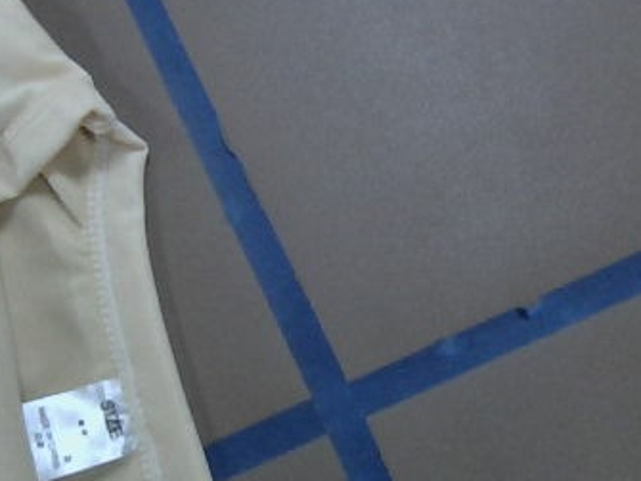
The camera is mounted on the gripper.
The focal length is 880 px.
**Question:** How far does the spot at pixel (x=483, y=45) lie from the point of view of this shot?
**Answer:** In this image, the depth of the spot at pixel (x=483, y=45) is roughly 25.6cm.

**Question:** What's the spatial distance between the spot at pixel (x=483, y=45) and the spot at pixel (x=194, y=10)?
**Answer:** As the crow flies, the spot at pixel (x=483, y=45) to the spot at pixel (x=194, y=10) is 8.7cm.

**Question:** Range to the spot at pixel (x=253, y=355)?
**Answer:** The spot at pixel (x=253, y=355) sits 22.5cm from the camera.

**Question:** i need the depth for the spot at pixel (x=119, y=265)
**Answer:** The distance from the camera to the spot at pixel (x=119, y=265) is 23.5cm.

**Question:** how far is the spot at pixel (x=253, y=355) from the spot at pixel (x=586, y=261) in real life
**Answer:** The spot at pixel (x=586, y=261) and the spot at pixel (x=253, y=355) sit about 8.8cm from each other.

